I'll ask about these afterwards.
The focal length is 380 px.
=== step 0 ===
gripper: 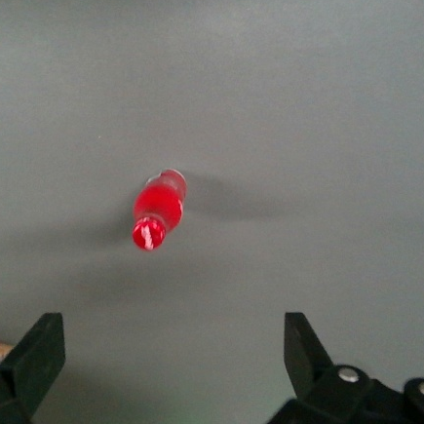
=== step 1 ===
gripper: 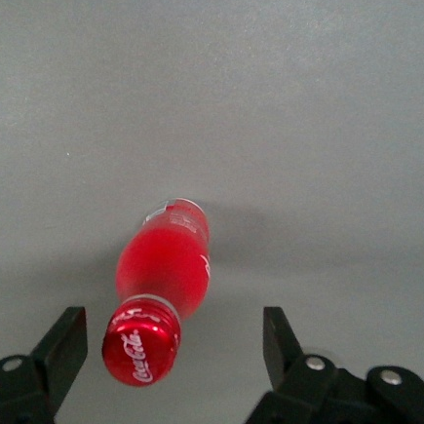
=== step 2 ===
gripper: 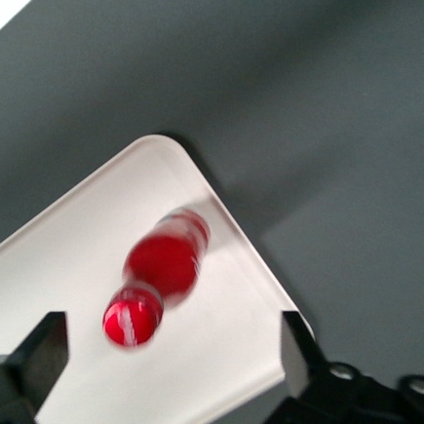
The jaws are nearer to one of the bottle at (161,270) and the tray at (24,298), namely the bottle.
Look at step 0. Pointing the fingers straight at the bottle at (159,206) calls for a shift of 2.3 cm left and 1.2 cm up.
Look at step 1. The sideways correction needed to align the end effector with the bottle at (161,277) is 0.4 cm left.
